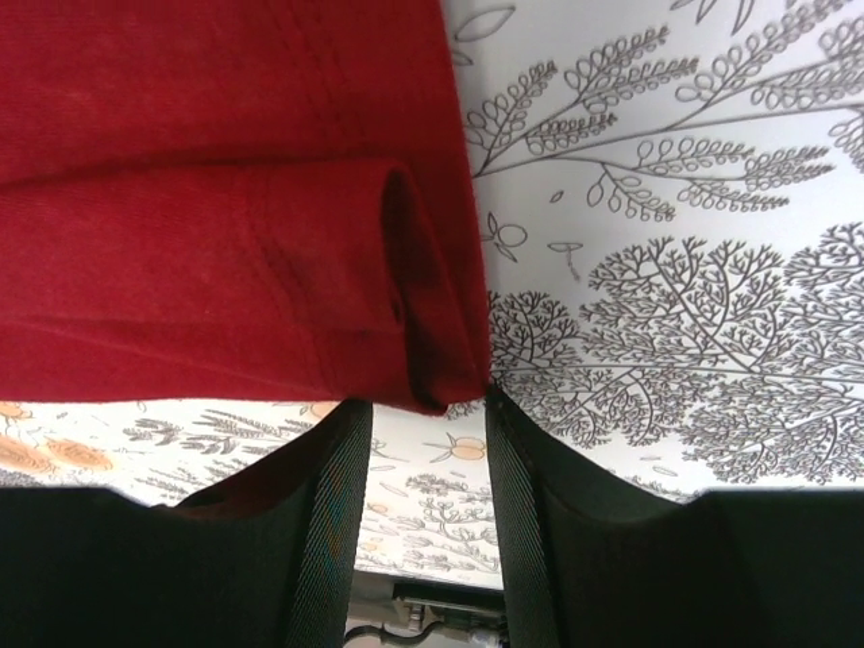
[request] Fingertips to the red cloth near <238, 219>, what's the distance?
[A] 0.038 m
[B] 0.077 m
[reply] [B] 0.077 m
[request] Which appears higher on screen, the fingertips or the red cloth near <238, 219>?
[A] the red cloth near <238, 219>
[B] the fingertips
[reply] [A] the red cloth near <238, 219>
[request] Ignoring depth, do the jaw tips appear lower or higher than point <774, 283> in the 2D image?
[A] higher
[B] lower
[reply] [B] lower
